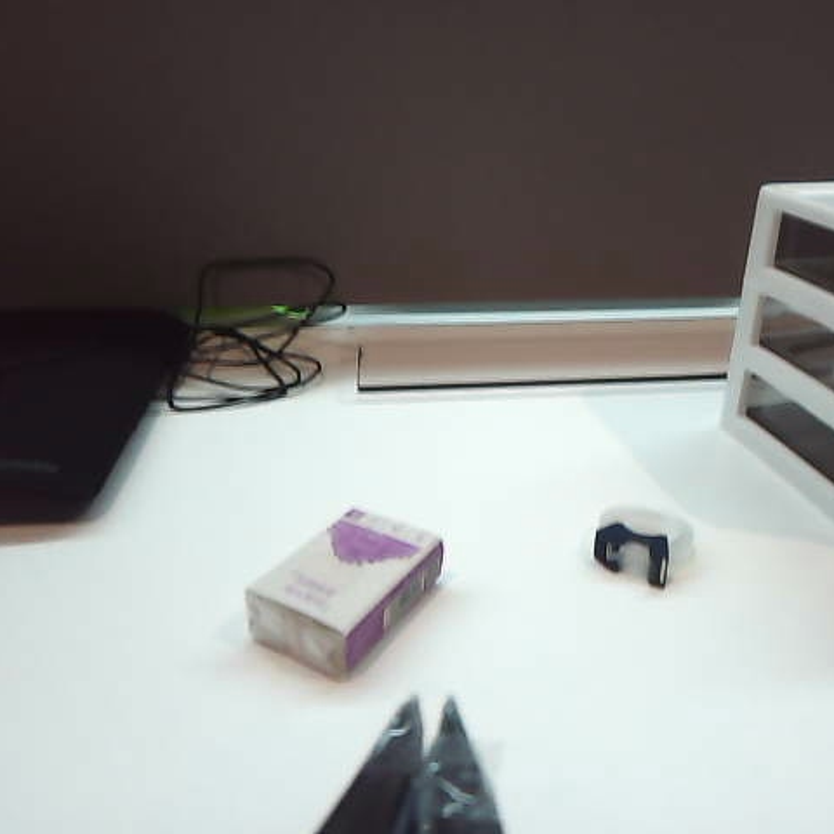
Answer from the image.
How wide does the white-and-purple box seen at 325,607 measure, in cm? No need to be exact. 6 cm.
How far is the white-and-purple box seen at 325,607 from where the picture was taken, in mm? 324 mm.
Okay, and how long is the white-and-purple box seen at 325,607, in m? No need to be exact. 0.08 m.
